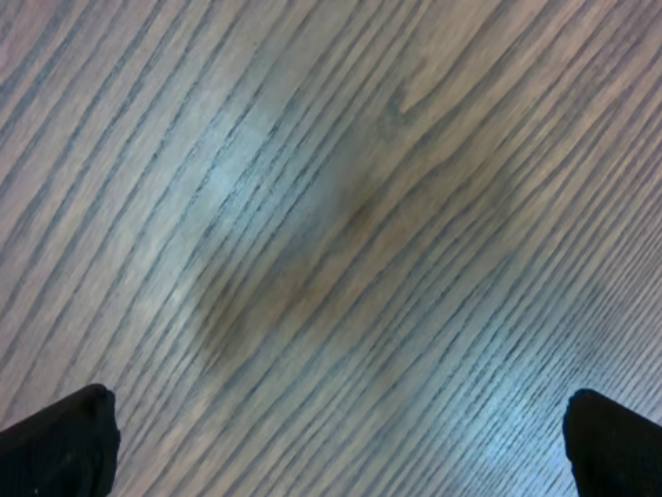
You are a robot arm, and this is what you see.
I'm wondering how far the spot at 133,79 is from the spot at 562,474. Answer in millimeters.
227
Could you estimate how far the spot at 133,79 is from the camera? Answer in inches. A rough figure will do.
6
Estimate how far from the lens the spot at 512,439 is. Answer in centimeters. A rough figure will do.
18
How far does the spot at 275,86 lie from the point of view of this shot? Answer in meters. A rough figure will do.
0.16
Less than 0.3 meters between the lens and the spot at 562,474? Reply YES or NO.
YES.
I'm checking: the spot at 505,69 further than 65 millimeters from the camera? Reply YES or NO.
YES.
